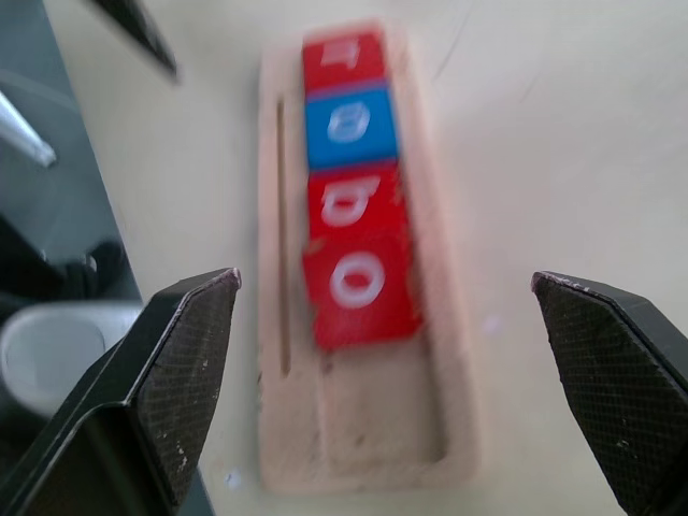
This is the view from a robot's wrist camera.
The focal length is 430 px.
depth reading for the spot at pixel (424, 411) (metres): 0.120
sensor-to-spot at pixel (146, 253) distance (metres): 0.162
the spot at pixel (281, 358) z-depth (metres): 0.132
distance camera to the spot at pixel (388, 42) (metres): 0.172
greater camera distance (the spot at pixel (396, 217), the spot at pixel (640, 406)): spot at pixel (396, 217)
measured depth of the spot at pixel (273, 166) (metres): 0.160
